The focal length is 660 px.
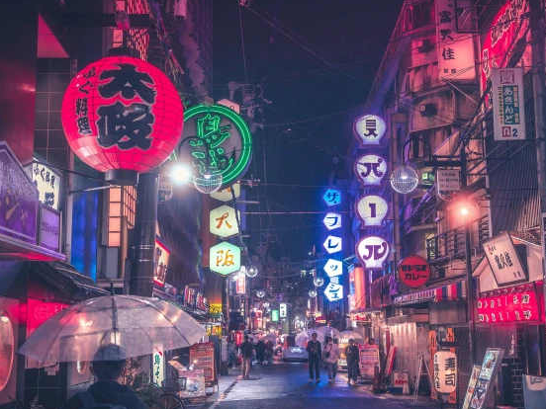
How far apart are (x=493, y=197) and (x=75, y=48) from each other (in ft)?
39.8

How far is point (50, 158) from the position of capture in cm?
1610

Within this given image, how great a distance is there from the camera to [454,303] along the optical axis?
22.3m

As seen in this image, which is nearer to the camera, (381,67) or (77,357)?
(77,357)

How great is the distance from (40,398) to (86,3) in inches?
407

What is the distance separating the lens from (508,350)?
17537 millimetres

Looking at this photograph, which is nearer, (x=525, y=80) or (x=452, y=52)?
(x=525, y=80)

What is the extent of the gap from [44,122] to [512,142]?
12258 millimetres

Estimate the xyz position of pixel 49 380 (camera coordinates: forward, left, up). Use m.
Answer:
(14.75, 4.97, -3.94)

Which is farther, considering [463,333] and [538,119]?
[463,333]

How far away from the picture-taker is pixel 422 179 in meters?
27.7

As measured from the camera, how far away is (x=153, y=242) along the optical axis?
12.6m

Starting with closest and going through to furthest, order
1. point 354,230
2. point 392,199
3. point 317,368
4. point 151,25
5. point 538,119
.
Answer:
point 538,119 → point 151,25 → point 317,368 → point 392,199 → point 354,230

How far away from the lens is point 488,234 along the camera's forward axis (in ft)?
66.6

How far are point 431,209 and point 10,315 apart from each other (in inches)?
756

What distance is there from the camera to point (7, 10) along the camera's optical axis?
1136 centimetres

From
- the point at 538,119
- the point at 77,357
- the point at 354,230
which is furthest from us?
the point at 354,230

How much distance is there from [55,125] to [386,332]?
2405 cm

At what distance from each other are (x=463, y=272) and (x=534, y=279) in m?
8.60

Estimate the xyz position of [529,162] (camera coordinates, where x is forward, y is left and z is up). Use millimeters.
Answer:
(16700, -6580, 1078)

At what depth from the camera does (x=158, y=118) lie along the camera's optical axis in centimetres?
933

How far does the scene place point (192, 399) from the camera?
2136 centimetres

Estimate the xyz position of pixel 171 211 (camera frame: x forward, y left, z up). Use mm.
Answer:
(29229, 4478, -331)
